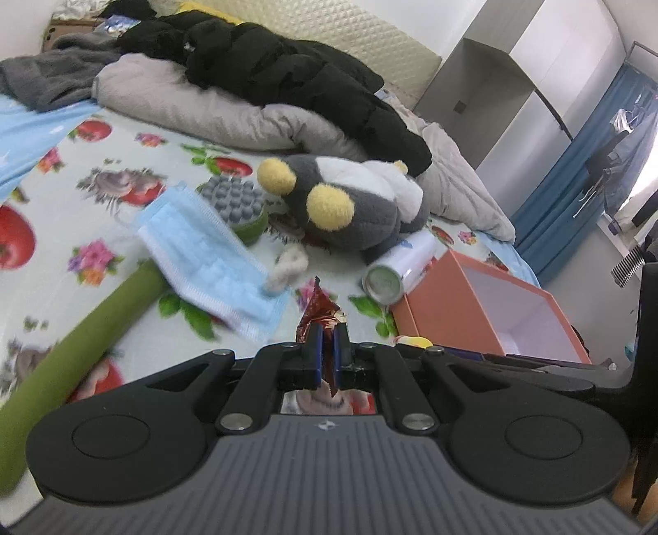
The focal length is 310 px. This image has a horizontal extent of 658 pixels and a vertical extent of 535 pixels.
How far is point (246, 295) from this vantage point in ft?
1.01

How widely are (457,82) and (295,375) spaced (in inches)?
93.25

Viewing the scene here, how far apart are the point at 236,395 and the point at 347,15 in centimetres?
199.5

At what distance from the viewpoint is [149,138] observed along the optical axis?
1.364 feet

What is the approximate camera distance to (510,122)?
5.350ft

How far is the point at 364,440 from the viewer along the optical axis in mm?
53

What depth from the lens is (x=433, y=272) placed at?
0.37 metres

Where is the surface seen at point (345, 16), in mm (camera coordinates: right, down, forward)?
(100, -1438, 1400)

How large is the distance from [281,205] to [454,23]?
83.22 inches

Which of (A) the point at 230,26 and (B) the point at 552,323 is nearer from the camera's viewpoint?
(B) the point at 552,323

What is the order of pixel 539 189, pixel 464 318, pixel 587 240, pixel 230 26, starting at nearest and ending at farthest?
1. pixel 464 318
2. pixel 230 26
3. pixel 587 240
4. pixel 539 189

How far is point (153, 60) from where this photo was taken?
20.17 inches

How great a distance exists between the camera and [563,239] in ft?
6.11

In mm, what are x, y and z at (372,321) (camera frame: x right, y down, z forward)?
(56, 79, 389)

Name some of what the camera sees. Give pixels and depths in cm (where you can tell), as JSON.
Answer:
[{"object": "green roll", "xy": [83, 342], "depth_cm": 17.1}, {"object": "red foil wrapper", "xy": [319, 307]}]

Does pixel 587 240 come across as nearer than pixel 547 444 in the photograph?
No

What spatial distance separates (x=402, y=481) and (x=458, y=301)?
0.30m

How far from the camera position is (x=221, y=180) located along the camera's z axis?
360 mm
